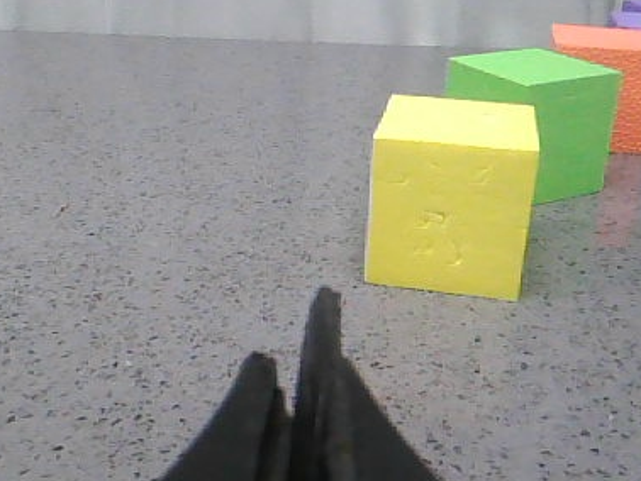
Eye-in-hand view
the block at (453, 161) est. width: 6 cm.
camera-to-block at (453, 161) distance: 30 cm.
